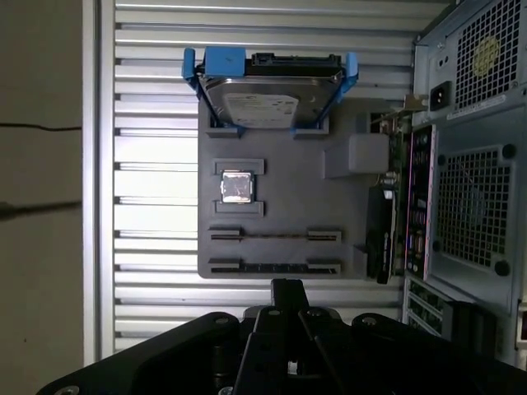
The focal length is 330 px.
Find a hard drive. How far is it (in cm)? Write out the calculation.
Pixel: (266, 90)
Opposite edges: (191, 85), (344, 93)
Span in the image = sqrt((344 - 191)^2 + (93 - 85)^2) = 153 px
Physical span ≈ 11.2 cm
Depth = focal length * physical span / span in the image = 330 * 11.2 / 153 = 24.2 cm
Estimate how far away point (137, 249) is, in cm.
37.6
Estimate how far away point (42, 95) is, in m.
1.15
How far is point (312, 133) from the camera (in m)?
0.33
